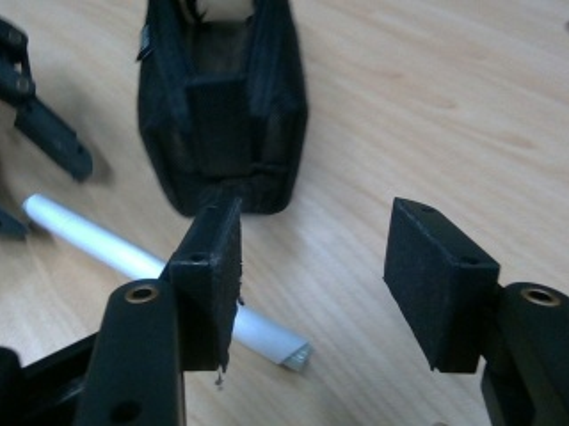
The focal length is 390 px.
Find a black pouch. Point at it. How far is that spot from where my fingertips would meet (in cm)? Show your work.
Where the fingertips would meet: pixel (307, 235), depth ~ 11.2 cm
Black pouch: pixel (223, 110), depth ~ 11.8 cm
Ahead = object depth - fingertip depth = 11.8 - 11.2 = 0.6 cm
Right of the fingertips ~ -2.5 cm
Down from the fingertips ~ -3.8 cm
Distance = sqrt(ahead**2 + right**2 + down**2) = sqrt(0.6**2 + (-2.5)**2 + (-3.8)**2) = 4.6 cm
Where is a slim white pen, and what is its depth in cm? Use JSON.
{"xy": [260, 332], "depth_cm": 14.0}
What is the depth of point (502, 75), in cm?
25.8
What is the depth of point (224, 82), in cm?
11.2
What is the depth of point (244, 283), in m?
0.164
